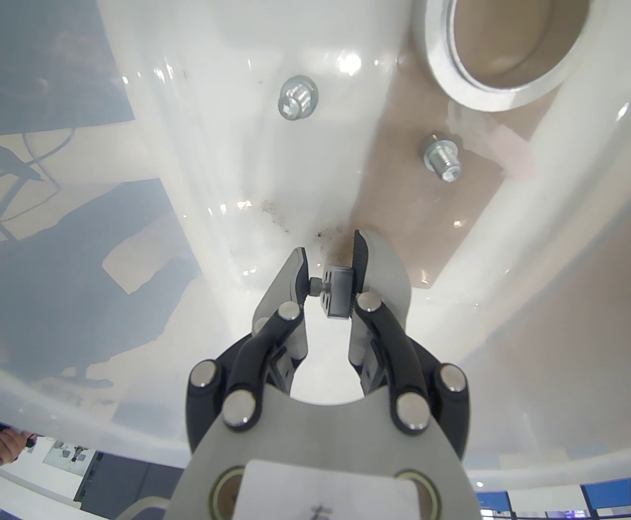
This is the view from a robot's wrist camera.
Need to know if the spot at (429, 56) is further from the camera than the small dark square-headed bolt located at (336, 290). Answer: nope
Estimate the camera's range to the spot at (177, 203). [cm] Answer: 11.6
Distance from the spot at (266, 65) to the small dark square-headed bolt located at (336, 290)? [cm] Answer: 9.3
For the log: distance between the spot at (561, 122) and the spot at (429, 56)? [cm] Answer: 6.6
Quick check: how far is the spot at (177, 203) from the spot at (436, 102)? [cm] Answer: 12.2
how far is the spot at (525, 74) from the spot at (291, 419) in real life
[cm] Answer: 12.1
